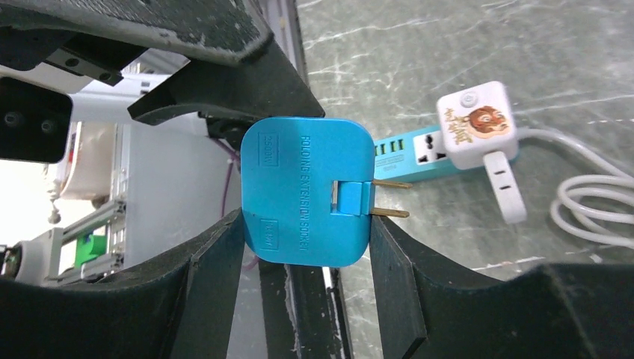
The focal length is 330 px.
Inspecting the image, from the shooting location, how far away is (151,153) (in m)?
0.723

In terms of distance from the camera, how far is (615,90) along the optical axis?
29.7cm

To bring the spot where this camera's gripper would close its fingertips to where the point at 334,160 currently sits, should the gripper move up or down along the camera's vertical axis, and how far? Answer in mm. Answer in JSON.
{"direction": "up", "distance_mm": 26}

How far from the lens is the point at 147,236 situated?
2.158ft

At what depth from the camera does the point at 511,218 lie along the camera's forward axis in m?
0.257

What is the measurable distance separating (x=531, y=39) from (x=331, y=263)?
0.355 meters

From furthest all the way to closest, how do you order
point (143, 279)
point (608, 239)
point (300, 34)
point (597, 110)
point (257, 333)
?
point (300, 34) > point (257, 333) > point (597, 110) > point (608, 239) > point (143, 279)

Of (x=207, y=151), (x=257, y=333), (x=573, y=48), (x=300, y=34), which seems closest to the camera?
(x=573, y=48)

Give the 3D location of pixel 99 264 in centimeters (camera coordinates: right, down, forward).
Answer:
(-49.8, 19.2, 71.4)

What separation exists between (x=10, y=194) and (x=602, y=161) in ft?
4.925

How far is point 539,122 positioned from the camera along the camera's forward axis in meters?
0.326

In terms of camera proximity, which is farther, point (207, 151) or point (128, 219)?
point (128, 219)

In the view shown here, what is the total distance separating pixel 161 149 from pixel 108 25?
68.0 cm

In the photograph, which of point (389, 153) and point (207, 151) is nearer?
point (389, 153)

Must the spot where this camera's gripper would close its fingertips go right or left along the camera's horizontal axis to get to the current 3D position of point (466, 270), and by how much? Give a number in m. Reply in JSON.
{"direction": "right", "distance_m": 0.041}

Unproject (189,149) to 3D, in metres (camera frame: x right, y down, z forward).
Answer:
(-0.264, -0.057, 0.642)

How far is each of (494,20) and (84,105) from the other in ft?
1.546

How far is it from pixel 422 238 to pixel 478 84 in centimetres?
18.7

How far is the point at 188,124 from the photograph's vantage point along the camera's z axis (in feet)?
1.258

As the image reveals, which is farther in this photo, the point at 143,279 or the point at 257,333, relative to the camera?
the point at 257,333

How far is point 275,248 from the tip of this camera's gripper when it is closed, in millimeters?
21

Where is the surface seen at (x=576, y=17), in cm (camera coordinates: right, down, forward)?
(25.9, -16.4, 32.8)

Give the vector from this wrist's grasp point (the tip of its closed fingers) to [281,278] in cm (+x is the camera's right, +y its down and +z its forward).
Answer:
(-5.2, 12.1, 30.0)

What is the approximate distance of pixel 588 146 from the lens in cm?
29.9

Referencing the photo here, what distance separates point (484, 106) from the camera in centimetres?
27.0

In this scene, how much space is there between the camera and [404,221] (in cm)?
37.9

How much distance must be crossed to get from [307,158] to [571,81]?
0.323 meters
